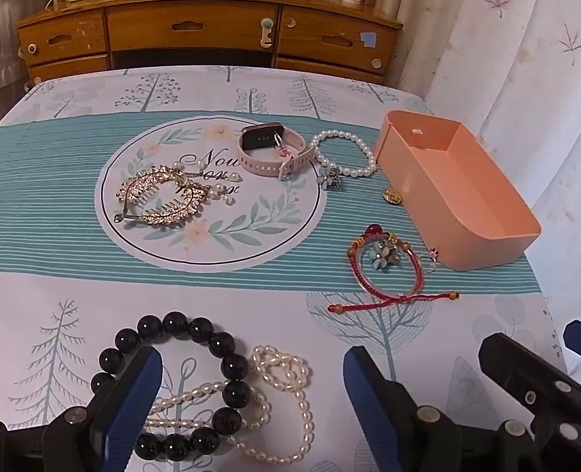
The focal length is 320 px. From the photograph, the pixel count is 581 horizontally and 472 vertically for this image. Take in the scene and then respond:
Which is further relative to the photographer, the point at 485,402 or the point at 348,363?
the point at 485,402

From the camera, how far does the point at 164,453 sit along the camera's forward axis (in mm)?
127

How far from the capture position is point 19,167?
0.252 meters

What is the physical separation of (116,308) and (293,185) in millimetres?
177

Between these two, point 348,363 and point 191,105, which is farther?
point 191,105

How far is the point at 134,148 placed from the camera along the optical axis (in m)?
0.287

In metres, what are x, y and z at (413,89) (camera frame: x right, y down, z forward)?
(0.328, -0.384, 0.738)

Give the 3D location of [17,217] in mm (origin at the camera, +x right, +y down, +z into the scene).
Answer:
(-242, -23, 212)

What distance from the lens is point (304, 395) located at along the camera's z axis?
16.9cm

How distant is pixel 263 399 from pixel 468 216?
27.5cm

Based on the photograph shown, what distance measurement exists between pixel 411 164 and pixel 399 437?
252 mm

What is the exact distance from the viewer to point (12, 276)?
6.97 inches

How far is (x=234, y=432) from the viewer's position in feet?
0.464

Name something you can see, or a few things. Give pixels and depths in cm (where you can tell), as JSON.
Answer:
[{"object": "red cord bracelet", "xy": [388, 268]}, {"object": "white pearl bracelet", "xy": [346, 156]}, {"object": "pink watch", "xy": [270, 156]}, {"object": "pearl necklace", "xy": [278, 414]}, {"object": "teal runner", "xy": [16, 226], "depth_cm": 20.5}, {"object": "gold hair comb", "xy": [163, 197], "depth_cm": 25.1}]

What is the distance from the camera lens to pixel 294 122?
1.172ft

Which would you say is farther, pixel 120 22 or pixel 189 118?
pixel 120 22

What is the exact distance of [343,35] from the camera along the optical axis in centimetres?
78.7

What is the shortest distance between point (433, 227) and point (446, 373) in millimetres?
120
